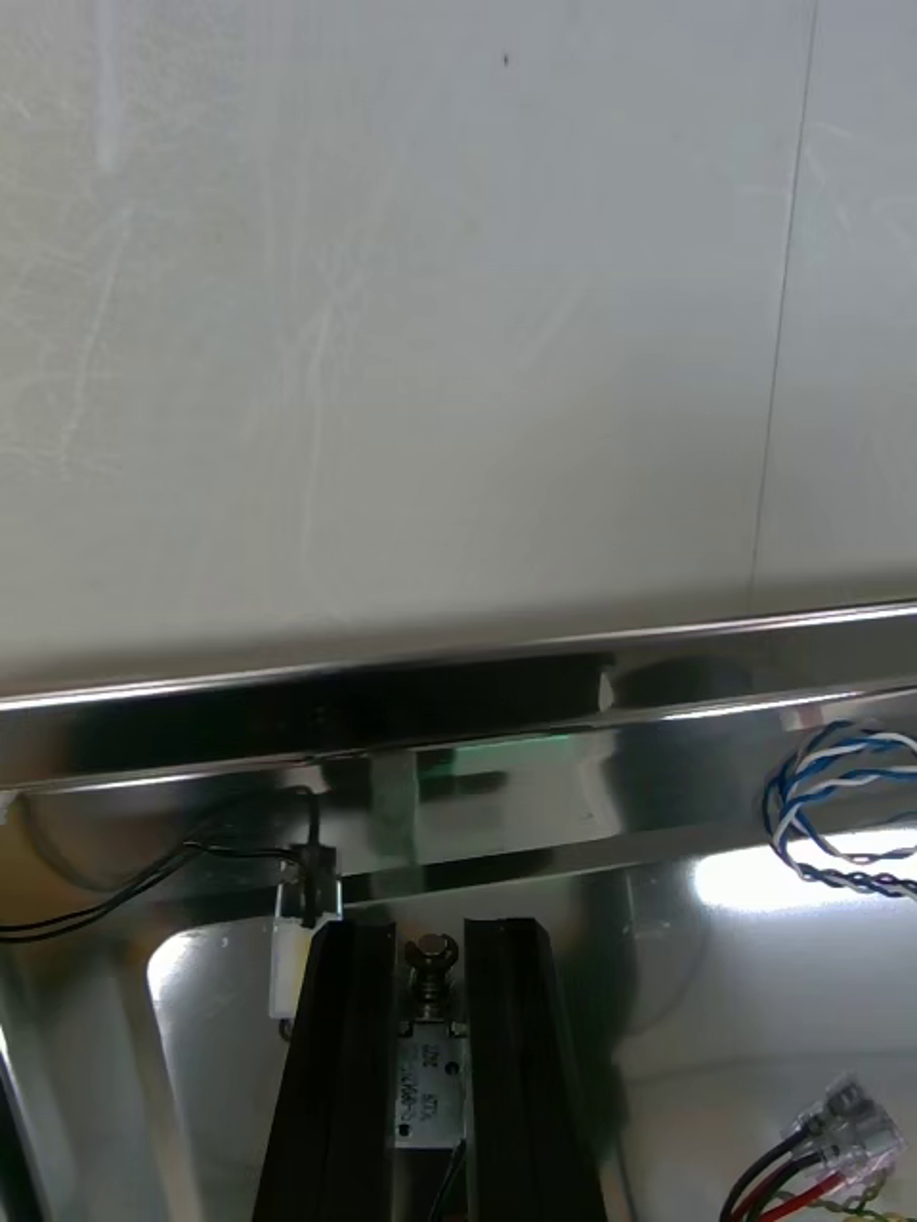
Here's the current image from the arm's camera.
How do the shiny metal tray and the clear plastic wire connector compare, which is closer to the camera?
Looks like the shiny metal tray.
